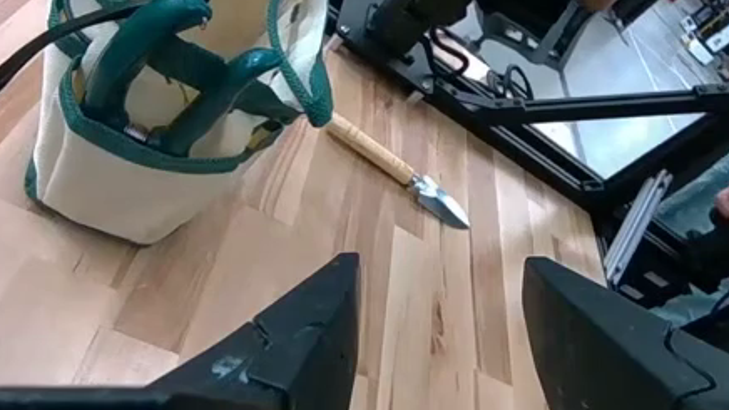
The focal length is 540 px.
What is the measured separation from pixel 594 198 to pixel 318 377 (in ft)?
2.328

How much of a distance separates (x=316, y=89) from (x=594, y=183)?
57.0 cm

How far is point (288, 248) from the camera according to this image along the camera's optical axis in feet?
1.278

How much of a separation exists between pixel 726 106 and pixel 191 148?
59.4 cm

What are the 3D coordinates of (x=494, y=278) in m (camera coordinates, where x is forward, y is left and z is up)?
(0.515, -0.125, -0.070)

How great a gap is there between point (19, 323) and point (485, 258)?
381mm

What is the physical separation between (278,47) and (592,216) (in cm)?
61.1

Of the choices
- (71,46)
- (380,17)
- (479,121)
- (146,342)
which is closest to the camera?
(71,46)

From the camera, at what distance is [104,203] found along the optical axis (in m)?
0.277

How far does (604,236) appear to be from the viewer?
70.1 cm

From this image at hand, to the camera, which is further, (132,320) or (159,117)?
(132,320)

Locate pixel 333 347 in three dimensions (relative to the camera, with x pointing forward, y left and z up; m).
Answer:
(0.077, 0.004, -0.020)

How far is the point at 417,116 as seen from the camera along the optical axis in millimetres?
588

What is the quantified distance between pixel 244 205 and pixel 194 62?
0.191 metres

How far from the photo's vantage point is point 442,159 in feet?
1.880

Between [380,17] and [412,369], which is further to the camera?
[380,17]

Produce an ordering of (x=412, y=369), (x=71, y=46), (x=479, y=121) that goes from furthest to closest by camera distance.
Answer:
(x=479, y=121) > (x=412, y=369) > (x=71, y=46)

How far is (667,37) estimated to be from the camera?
4397 mm

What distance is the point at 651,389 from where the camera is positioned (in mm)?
62

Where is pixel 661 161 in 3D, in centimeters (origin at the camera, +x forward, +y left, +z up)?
(65.3, -37.1, 5.4)

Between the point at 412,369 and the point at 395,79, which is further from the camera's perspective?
the point at 395,79

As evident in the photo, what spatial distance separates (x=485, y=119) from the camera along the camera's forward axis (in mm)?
632

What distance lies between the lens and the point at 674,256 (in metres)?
0.783
